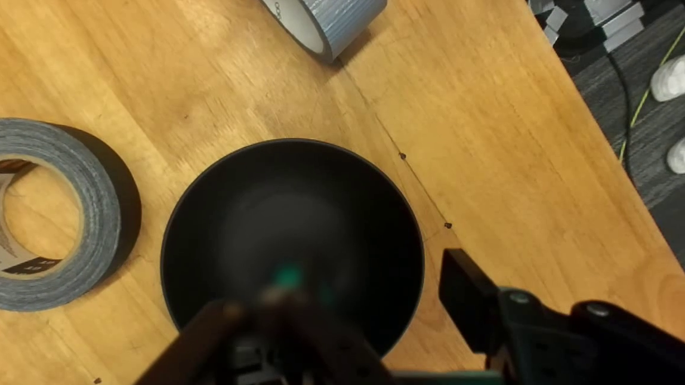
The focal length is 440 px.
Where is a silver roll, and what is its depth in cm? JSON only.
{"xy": [12, 279], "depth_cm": 29.4}
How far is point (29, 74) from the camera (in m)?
0.32
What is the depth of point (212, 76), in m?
0.33
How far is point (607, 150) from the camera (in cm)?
35.6
